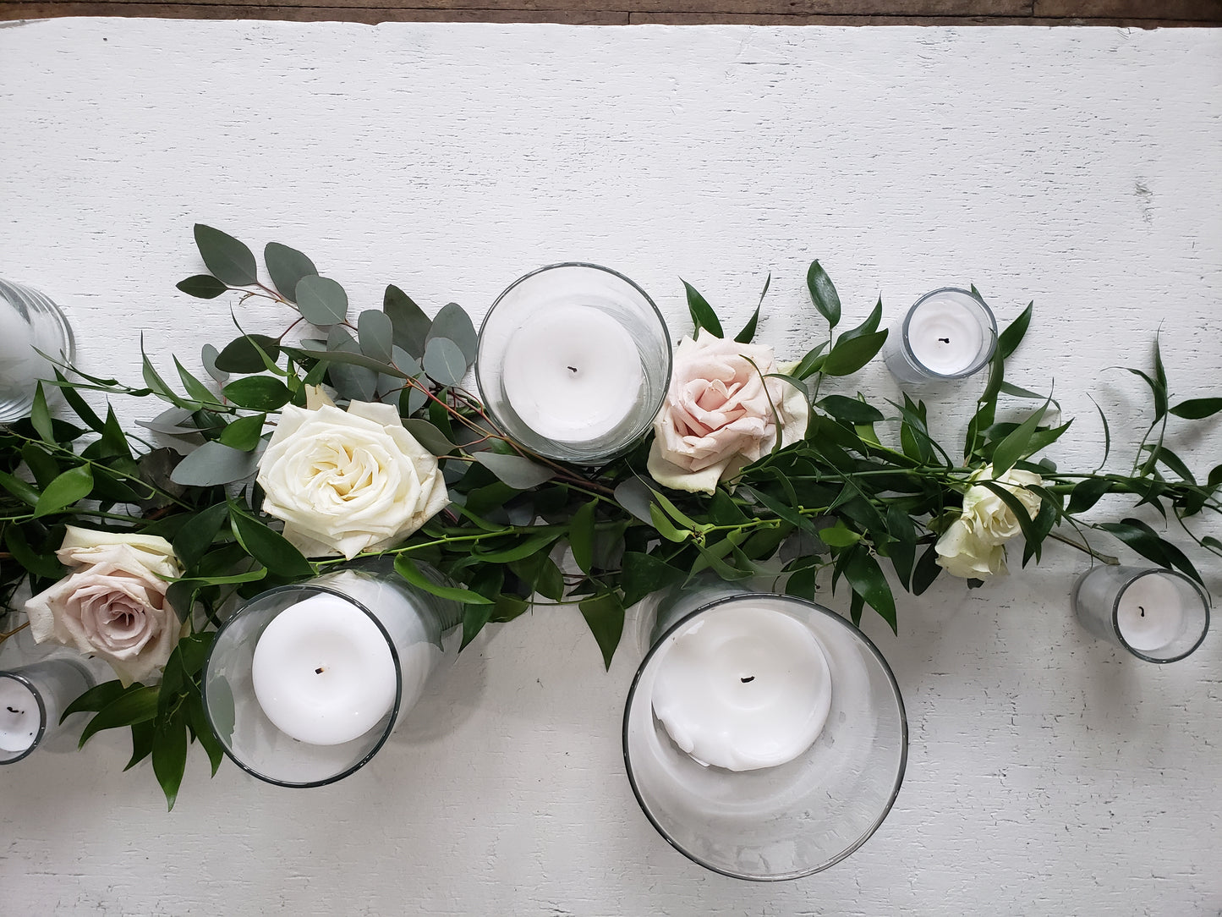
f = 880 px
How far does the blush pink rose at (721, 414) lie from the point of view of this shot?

Roughly 40.4 centimeters from the viewpoint.

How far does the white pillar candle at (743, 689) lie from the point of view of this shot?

Roughly 41.1 centimeters from the viewpoint.

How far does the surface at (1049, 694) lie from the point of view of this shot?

Roughly 50.9 centimeters from the viewpoint.

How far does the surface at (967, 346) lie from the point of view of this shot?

Roughly 49.2 centimeters from the viewpoint.

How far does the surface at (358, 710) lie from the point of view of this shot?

Roughly 40.1 centimeters from the viewpoint.

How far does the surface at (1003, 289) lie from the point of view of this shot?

Roughly 51.2 centimeters from the viewpoint.

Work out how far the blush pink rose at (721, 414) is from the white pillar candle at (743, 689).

That's roughly 12.9 centimeters.

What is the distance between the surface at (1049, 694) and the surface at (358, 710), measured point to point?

I get 38.6 centimeters.

